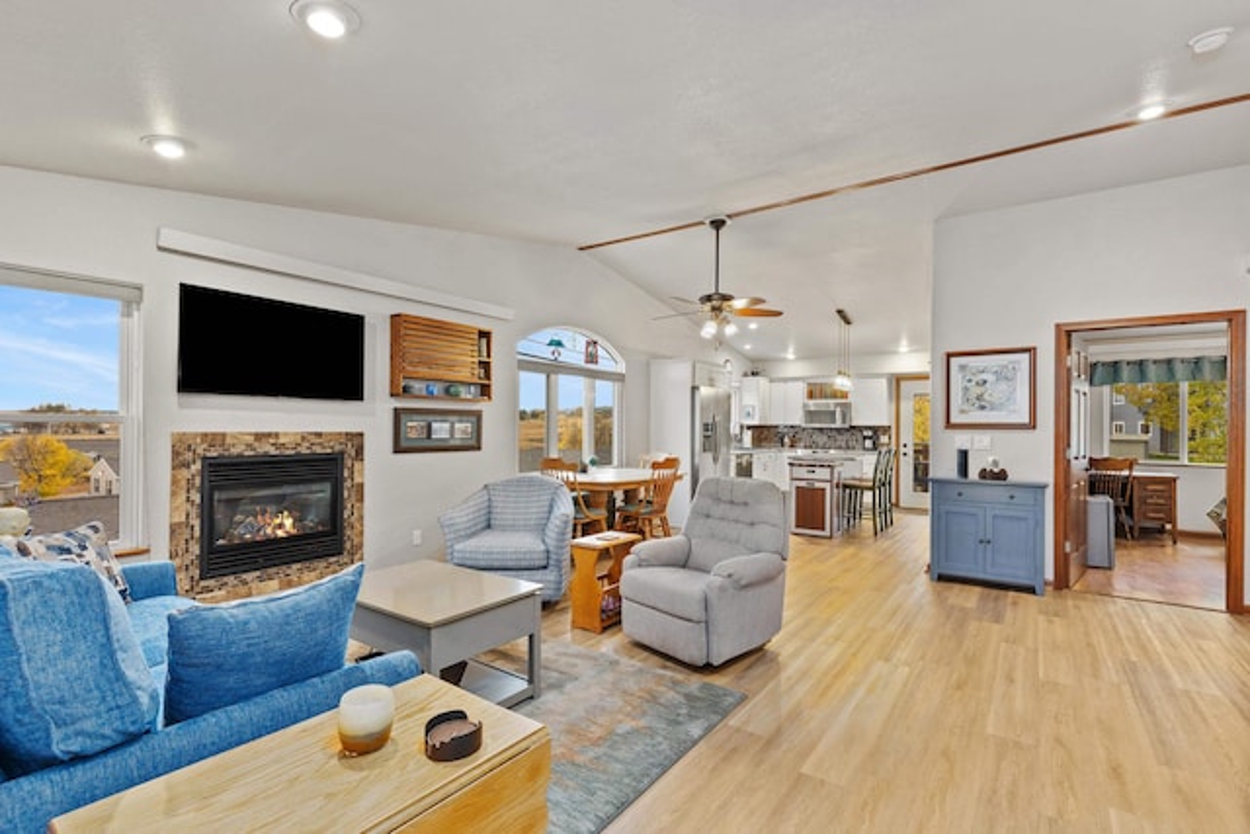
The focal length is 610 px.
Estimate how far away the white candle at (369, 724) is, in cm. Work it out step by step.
Opposite edges: (366, 684), (366, 754)
Actual size: about 15.0 cm
Size in pixels = 754 - 684 = 70 px
Depth = focal length * actual size / size in pixels = 610 * 15.0 / 70 = 130.7 cm
